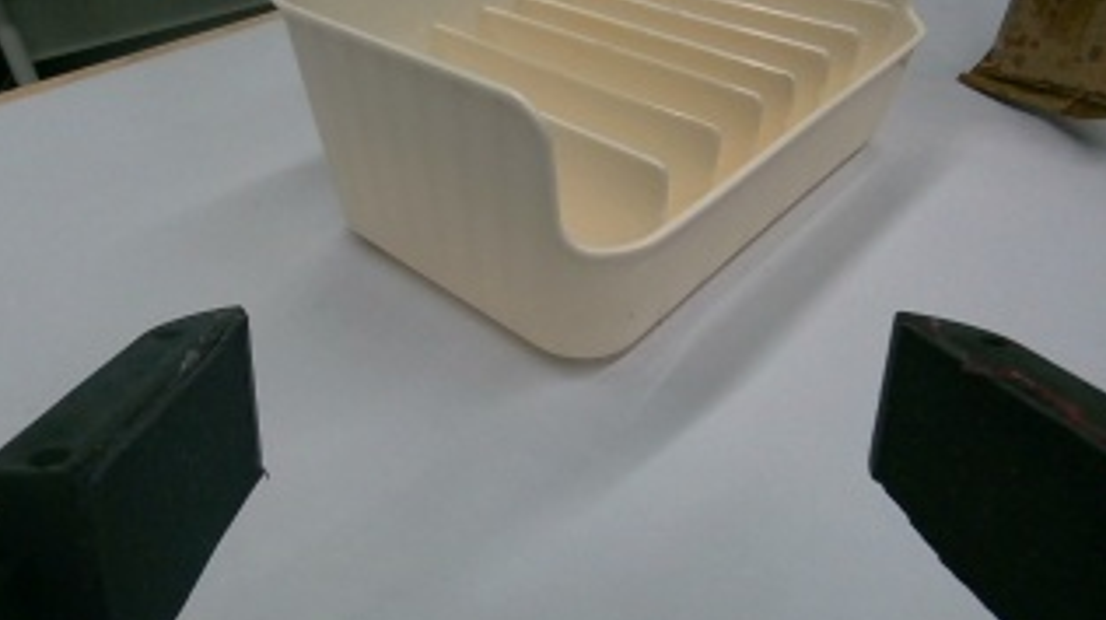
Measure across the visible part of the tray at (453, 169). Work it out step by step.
Real span ≈ 24.0 cm
Opposite edges: (339, 196), (921, 27)
Apparent span = √((921 - 339)² + (196 - 27)²) = 606 px
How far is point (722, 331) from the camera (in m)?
0.251
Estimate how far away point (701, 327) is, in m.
0.252
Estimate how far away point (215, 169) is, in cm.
34.0
